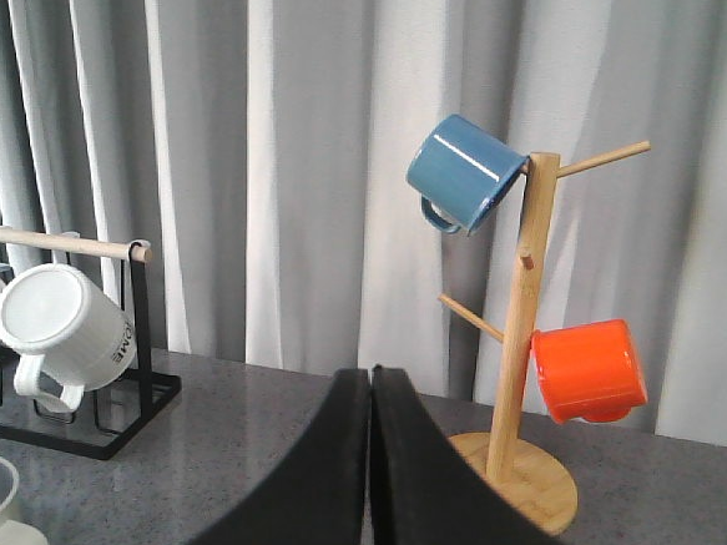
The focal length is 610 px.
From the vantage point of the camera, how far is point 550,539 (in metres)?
0.060

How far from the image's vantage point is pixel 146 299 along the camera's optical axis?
1.906ft

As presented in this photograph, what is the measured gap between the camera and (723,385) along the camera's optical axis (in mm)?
592

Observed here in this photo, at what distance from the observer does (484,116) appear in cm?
59.7

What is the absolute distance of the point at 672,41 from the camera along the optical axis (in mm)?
531

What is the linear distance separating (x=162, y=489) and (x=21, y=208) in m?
0.436

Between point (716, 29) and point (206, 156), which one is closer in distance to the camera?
point (716, 29)

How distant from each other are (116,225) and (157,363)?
0.559ft

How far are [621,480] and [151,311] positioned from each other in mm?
558

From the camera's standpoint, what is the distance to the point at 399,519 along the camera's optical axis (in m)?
0.067

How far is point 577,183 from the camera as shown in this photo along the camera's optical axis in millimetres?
559

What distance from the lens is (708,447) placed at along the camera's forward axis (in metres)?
0.609

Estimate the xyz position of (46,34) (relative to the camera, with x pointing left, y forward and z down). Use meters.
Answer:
(0.349, 0.682, -0.263)

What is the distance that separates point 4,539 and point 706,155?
600 mm

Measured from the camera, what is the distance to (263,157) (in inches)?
24.84

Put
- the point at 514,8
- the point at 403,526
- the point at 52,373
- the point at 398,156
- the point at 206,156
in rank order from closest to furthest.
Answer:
the point at 403,526
the point at 52,373
the point at 514,8
the point at 398,156
the point at 206,156

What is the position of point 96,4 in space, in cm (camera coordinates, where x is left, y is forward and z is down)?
(27.9, 64.6, -28.0)

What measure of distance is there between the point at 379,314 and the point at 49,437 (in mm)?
337

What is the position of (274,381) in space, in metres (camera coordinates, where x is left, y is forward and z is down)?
(0.099, 0.693, 0.122)

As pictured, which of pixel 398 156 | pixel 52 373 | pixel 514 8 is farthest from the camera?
pixel 398 156

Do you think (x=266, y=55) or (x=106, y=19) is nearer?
(x=266, y=55)

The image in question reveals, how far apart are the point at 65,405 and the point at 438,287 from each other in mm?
362
